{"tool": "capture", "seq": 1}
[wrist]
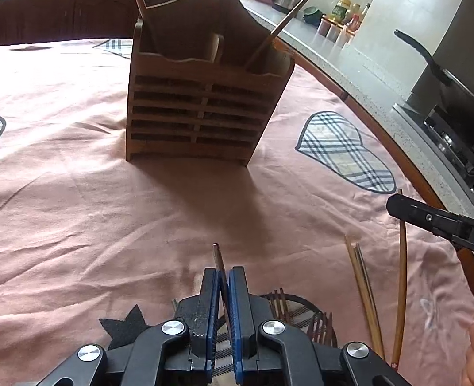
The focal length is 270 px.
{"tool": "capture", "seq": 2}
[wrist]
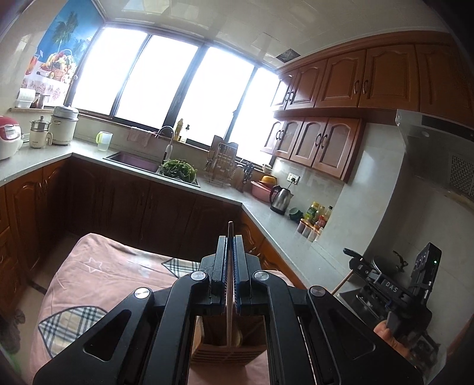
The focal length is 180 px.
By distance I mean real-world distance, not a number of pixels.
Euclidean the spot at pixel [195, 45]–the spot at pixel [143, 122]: 42.9 inches
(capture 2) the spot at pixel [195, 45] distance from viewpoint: 61.6 inches
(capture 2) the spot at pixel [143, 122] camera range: 68.5 inches
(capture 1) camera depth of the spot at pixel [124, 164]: 10.3 inches
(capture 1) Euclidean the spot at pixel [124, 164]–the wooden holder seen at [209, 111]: 4.0 inches
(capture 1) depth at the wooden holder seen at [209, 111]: 10.0 inches
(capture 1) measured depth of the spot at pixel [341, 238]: 11.5 inches
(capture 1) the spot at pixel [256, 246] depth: 9.7 inches
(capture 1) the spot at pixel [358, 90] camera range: 23.1 inches
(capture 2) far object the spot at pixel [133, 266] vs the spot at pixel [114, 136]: The spot at pixel [114, 136]
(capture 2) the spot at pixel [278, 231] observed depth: 44.4 inches
